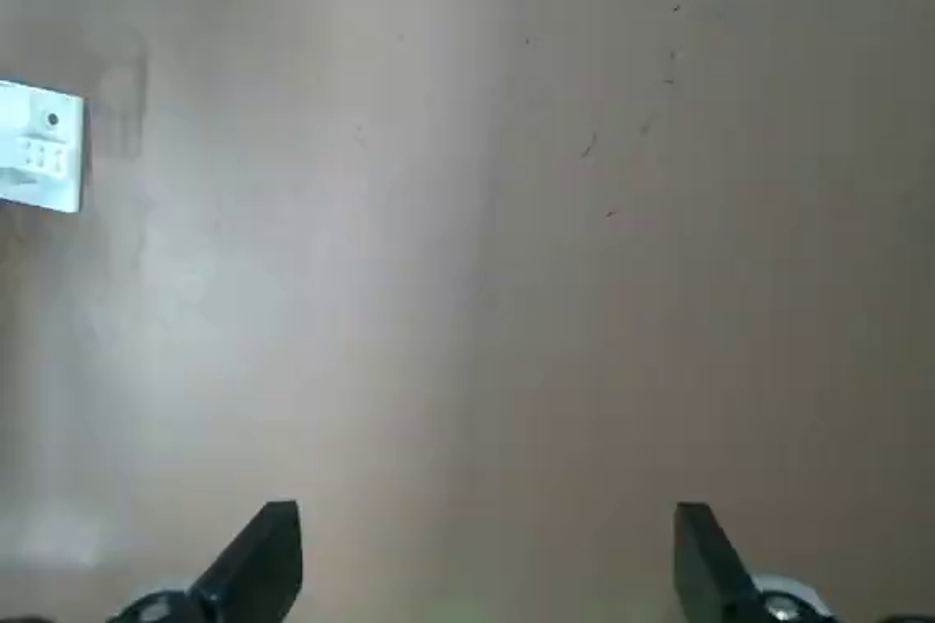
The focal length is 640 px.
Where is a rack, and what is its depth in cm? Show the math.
Position in the image: (41, 170)
Edge pixels: (42, 89), (42, 207)
Span in pixels = 207 - 89 = 118 px
Real span ~ 10.0 cm
Distance from the camera = focal length * real span / span in pixels = 640 * 10.0 / 118 = 54.2 cm
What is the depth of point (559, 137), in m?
0.534
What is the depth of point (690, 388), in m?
0.586
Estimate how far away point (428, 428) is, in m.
0.600
